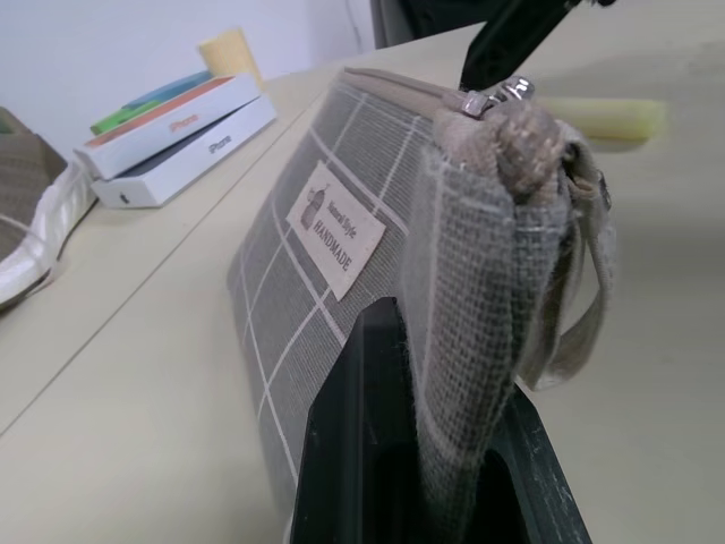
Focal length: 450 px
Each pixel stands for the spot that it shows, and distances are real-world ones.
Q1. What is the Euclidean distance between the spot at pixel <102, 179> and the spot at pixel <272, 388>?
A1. Just about 34.4 cm.

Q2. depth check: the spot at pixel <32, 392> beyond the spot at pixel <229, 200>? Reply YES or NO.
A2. NO

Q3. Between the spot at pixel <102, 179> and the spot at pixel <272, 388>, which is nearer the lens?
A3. Pretty sure it's the spot at pixel <272, 388>.

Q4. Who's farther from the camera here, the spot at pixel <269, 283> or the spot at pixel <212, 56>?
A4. The spot at pixel <212, 56> is deeper.

